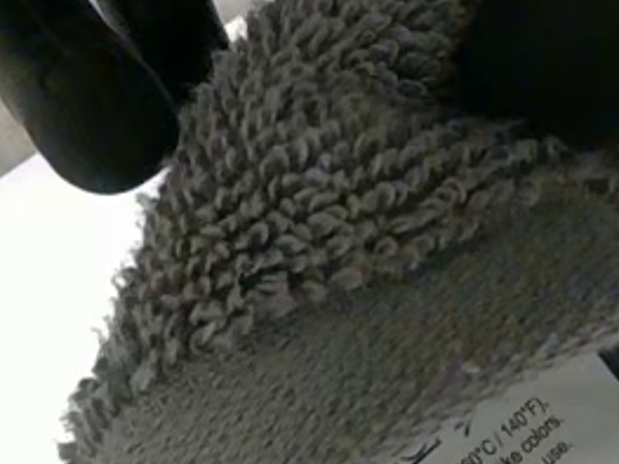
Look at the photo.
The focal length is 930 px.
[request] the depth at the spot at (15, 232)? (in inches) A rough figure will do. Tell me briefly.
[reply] Roughly 21 inches from the viewpoint.
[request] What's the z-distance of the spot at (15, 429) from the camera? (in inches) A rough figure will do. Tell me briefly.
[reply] Depth: 14 inches.
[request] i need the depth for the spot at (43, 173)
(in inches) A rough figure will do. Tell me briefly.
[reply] Roughly 23 inches from the viewpoint.
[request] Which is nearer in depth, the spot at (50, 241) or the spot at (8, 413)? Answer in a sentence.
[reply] The closer one is the spot at (8, 413).
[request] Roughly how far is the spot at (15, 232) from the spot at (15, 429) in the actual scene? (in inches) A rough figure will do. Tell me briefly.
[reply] Roughly 8 inches.
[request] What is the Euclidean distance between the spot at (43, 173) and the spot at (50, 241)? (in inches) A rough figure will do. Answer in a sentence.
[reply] I'd say 4 inches.
